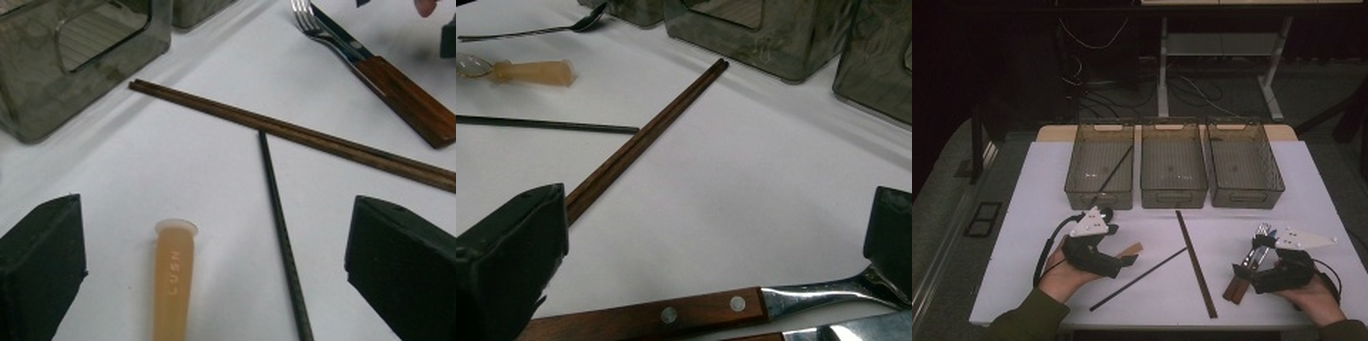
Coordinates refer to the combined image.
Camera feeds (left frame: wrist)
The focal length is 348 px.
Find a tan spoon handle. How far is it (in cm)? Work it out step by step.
Pixel: (172, 295)
Opposite edges: (154, 301), (188, 302)
Size in pixels = sqrt((188 - 154)^2 + (302 - 301)^2) = 34 px
Real size ≈ 1.4 cm
Depth = focal length * real size / size in pixels = 348 * 1.4 / 34 = 14.3 cm
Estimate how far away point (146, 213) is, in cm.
18.5
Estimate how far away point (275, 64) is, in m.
0.285
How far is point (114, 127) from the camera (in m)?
0.223
